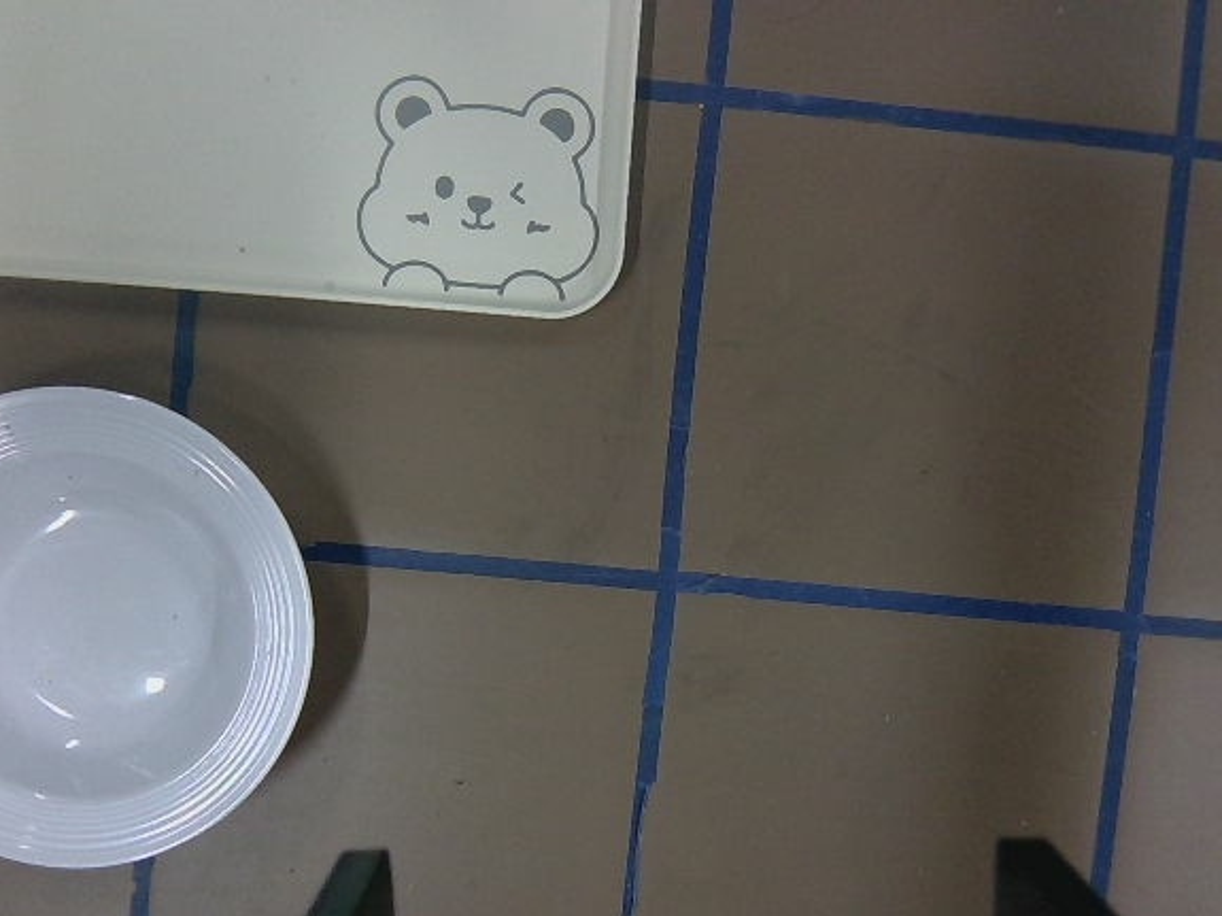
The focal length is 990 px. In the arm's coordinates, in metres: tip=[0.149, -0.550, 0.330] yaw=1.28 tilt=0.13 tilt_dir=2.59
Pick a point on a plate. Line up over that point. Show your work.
Plate: pixel (103, 625)
Where the gripper would land: (619, 637)
Offset right in the picture ≈ -0.251 m
Offset up in the picture ≈ 0.012 m
Picture right, in the arm's axes = (cos(yaw), sin(yaw)) = (cos(1.28), sin(1.28)) = (0.287, 0.958)
Picture up, in the arm's axes = (-sin(yaw), cos(yaw)) = (-0.958, 0.287)
Move = offset right × picture right + offset up × picture up = -0.251 × (0.287, 0.958) + 0.012 × (-0.958, 0.287) = (-0.084, -0.237) m
Target = tip + move = (0.149, -0.550) + (-0.084, -0.237) = (0.065, -0.787) m
Length of the move = √((-0.084)² + (-0.237)²) = 0.251 m
Lined up to begin with (within 0.02 m)? 0.251 ≥ 0.02, so no
